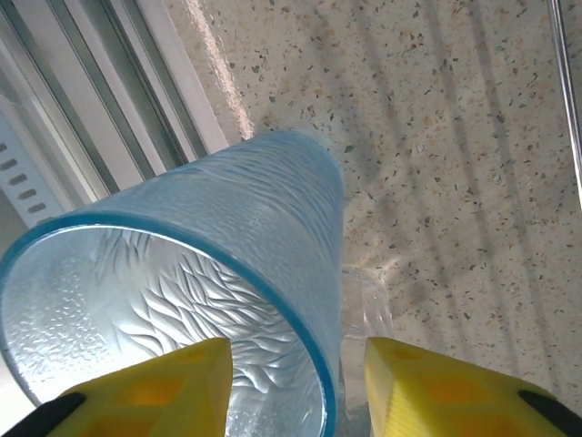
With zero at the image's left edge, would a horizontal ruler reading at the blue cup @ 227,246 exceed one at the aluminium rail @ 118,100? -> yes
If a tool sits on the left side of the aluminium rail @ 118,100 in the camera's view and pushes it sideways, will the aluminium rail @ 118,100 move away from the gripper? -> no
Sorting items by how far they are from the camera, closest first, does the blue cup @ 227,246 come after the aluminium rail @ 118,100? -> no
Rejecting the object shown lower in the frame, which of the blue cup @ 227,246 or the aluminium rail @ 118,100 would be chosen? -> the aluminium rail
